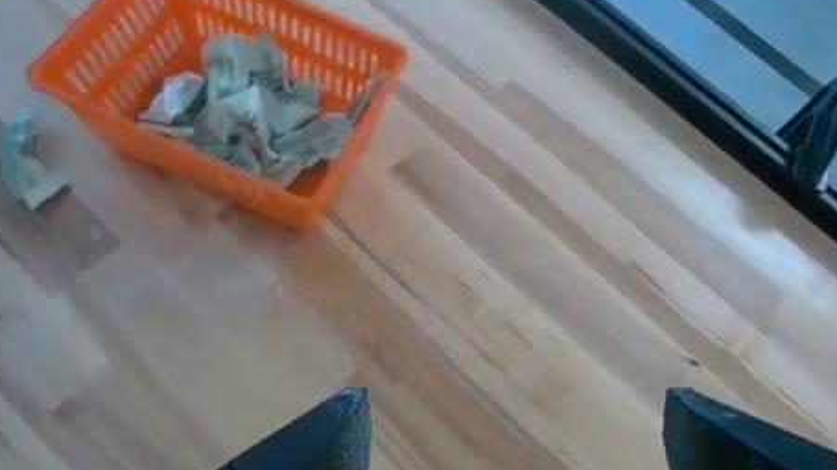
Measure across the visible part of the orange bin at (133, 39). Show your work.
Actual span: about 15.3 cm
Edge pixels: (82, 15), (363, 144)
Span in pixels = sqrt((363 - 82)^2 + (144 - 15)^2) = 309 px
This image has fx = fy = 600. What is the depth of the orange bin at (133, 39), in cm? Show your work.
Distance from the camera = focal length * actual span / span in pixels = 600 * 15.3 / 309 = 29.7 cm
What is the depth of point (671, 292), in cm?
35.9
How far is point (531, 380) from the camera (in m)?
0.324
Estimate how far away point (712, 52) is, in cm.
155.3
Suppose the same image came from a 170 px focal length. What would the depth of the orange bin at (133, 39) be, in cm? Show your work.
Distance from the camera = focal length * actual span / span in pixels = 170 * 15.3 / 309 = 8.4 cm
